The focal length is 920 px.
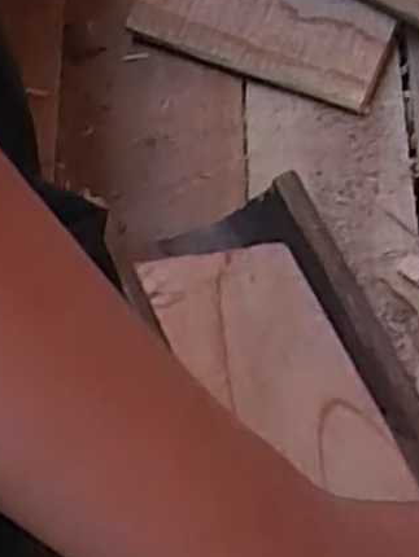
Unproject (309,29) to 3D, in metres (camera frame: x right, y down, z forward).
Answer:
(0.044, -0.111, 0.398)

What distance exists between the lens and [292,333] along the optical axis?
318mm

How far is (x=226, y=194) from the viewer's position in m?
0.39

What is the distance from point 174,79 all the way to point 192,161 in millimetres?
43

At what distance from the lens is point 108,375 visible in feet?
0.65

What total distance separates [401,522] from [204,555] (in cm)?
7.3

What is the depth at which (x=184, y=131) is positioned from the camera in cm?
40.2

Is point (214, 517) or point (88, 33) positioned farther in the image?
point (88, 33)

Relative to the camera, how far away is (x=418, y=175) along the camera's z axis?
39.0cm

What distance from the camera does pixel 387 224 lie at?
38.2 centimetres

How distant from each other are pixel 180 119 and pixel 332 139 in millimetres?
68

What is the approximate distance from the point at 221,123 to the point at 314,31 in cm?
5.8

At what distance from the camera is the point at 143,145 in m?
0.40

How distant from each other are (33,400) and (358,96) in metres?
0.25

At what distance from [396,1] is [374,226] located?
0.10m

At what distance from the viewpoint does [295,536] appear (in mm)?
218

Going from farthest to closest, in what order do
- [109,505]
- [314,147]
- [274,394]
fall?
[314,147] → [274,394] → [109,505]

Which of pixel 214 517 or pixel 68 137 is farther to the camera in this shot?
pixel 68 137

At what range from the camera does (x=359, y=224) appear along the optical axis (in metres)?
0.38

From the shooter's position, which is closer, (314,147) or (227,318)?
(227,318)

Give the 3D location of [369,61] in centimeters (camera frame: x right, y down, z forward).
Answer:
(6.9, -9.4, 39.1)

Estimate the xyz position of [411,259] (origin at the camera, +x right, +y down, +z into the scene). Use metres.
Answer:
(0.082, -0.008, 0.374)

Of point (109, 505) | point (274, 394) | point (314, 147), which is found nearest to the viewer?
point (109, 505)
